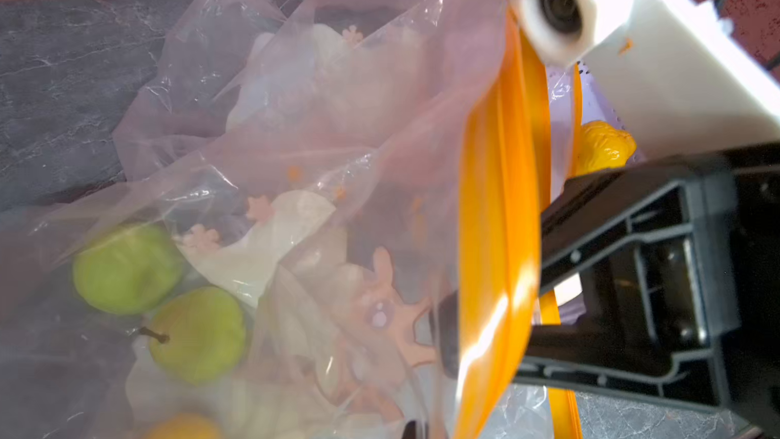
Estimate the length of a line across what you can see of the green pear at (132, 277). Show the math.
Real span ≈ 7.5 cm
Edge pixels: (105, 235), (152, 308)
Apparent span = √((152 - 105)² + (308 - 235)²) = 87 px
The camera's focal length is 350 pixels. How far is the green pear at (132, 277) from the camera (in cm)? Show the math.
Distance from the camera = focal length × real span / apparent span = 350 × 7.5 / 87 = 30.2 cm
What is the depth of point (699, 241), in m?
0.09
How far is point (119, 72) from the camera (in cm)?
39.3
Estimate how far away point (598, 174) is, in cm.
11.6
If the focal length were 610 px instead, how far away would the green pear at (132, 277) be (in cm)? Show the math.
Distance from the camera = focal length × real span / apparent span = 610 × 7.5 / 87 = 52.6 cm
